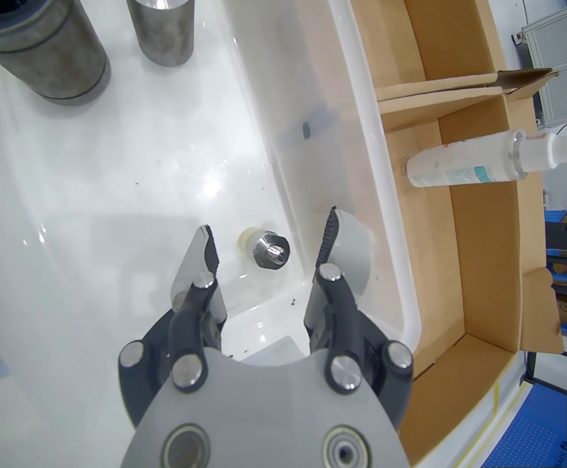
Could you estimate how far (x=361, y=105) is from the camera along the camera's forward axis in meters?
0.09

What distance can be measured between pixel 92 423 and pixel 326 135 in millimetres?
265

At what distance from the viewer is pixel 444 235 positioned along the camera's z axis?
0.859 feet

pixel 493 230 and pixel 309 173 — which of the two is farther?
pixel 493 230

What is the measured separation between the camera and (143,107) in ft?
0.48

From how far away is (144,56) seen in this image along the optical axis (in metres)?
0.14

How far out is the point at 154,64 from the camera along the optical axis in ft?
0.48

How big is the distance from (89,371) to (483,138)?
0.36 m

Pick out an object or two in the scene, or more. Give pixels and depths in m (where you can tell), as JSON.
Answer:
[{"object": "white tray", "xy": [380, 176], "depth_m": 0.098}, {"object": "small metal fitting", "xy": [266, 251]}]

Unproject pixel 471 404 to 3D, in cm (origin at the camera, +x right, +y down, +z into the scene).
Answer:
(22.7, 20.5, 21.1)

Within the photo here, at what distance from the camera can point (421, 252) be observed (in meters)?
0.25

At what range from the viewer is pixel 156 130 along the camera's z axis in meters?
0.15

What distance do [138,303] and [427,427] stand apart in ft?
1.06

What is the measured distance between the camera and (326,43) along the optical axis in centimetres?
9.4

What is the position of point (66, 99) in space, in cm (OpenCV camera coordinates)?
(-13.0, -7.9, 12.4)

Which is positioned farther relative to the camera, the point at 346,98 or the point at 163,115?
the point at 163,115

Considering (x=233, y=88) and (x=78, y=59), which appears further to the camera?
(x=233, y=88)

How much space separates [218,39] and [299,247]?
181mm
